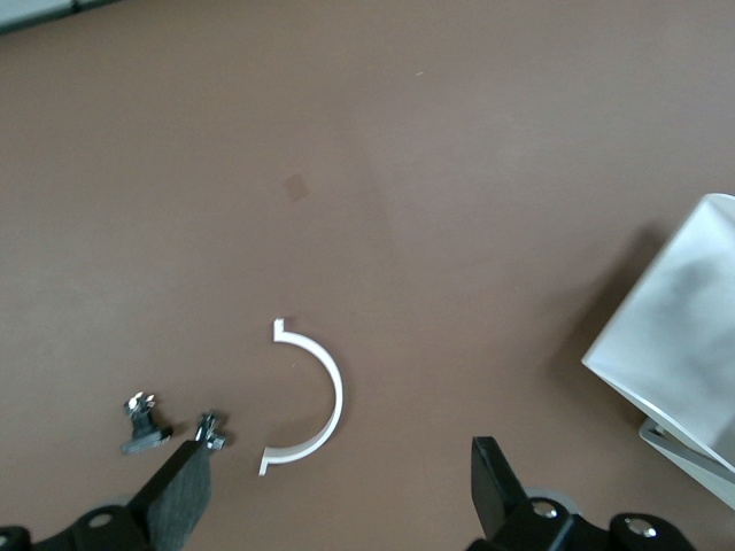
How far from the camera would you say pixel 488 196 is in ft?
1.90

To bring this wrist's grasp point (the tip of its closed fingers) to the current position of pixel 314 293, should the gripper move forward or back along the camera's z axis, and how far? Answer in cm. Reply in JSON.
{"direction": "forward", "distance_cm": 40.3}

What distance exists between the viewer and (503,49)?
1.886 ft

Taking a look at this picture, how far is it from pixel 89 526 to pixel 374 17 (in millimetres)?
607

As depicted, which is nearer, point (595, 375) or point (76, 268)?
point (76, 268)

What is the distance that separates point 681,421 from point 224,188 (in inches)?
26.01

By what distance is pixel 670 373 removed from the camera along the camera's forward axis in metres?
0.58

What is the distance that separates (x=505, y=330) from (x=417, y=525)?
28.5cm

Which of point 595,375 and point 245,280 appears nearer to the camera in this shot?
point 245,280

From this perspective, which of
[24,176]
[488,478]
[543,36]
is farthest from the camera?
[543,36]

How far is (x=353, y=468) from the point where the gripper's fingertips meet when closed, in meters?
0.45

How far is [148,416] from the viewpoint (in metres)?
0.55

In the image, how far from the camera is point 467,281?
0.58 m

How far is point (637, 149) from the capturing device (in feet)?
1.95

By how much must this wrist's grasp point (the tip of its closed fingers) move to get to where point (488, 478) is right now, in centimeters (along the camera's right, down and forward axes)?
(4.4, -0.6, -3.9)

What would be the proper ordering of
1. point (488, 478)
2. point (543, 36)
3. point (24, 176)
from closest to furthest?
point (488, 478), point (24, 176), point (543, 36)

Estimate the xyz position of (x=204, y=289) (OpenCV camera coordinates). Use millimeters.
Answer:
(-208, 12, 557)

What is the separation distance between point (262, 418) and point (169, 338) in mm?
155

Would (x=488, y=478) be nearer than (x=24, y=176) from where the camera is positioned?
Yes

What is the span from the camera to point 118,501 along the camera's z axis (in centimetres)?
55.7

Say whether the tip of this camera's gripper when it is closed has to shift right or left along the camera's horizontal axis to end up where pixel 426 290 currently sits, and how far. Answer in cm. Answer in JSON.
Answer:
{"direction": "right", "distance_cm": 8.2}

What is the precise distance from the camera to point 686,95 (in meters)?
0.59

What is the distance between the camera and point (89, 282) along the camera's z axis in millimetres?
546

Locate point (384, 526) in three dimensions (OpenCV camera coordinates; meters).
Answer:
(0.017, 0.325, 0.584)

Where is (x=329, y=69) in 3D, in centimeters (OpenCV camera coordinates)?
(-5.3, -26.7, 55.9)

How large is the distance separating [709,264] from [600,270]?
0.13 m

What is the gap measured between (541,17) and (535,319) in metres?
0.40
